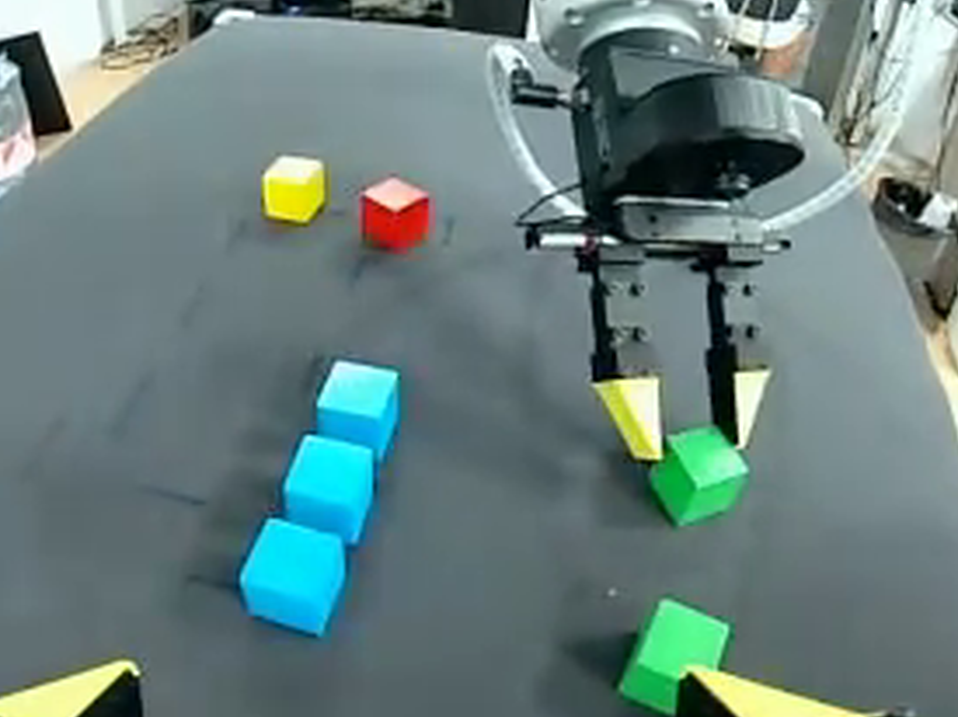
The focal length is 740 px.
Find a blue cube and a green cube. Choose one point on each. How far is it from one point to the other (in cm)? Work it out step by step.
Blue cube: at (297, 565), depth ≈ 26.4 cm
Green cube: at (677, 638), depth ≈ 24.5 cm
Offset across the image ≈ 14.1 cm
Depth offset = 26.4 - 24.5 = 1.9 cm
Straight-line distance = √(offset across the image² + depth offset²) = √(14.1² + 1.9²) = 14.2 cm
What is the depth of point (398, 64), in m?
0.660
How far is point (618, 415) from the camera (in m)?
0.310
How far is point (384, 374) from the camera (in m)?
0.331
